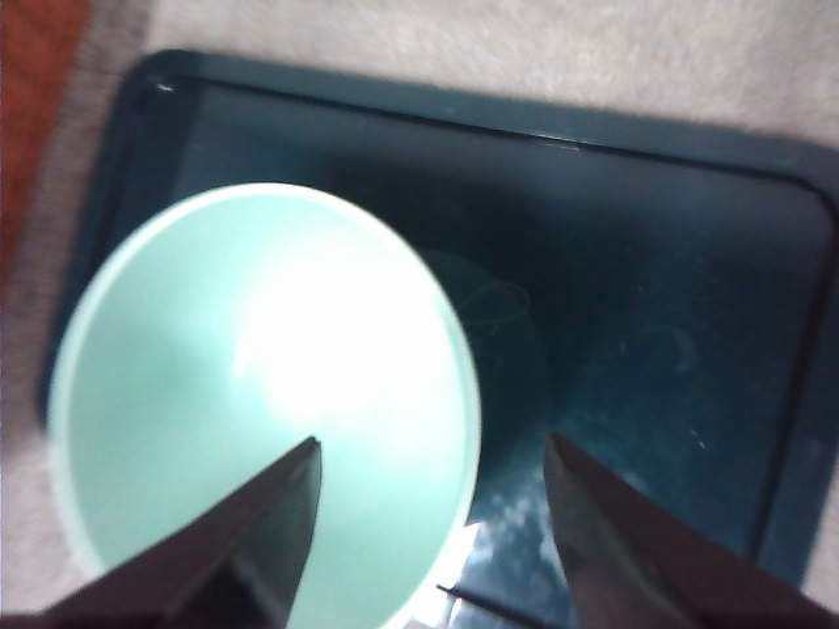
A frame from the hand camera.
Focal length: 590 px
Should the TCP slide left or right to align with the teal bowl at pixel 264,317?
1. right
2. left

2

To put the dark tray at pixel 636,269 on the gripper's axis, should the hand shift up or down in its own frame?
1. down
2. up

2

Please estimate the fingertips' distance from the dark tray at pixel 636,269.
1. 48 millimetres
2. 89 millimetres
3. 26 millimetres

2

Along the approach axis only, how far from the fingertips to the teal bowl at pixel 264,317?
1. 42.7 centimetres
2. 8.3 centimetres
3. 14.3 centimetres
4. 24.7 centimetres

2

